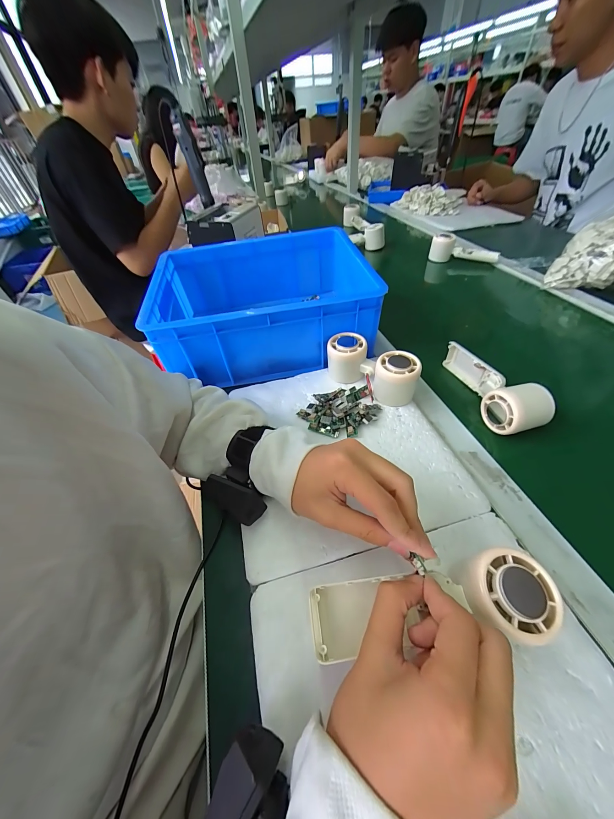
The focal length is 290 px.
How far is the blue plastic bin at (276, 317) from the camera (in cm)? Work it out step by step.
Opposite edges: (137, 326), (387, 286)
Physical span ≈ 44.2 cm
Apparent span = √((387 − 137)² + (326 − 286)²) = 253 px
Distance from the camera = focal length × physical span ÷ apparent span = 290 × 44.2 ÷ 253 = 50.7 cm
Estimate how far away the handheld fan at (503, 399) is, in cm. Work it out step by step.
Opposite edges: (442, 363), (553, 418)
Physical span ≈ 16.9 cm
Apparent span = √((553 − 442)² + (418 − 363)²) = 124 px
Distance from the camera = focal length × physical span ÷ apparent span = 290 × 16.9 ÷ 124 = 39.5 cm
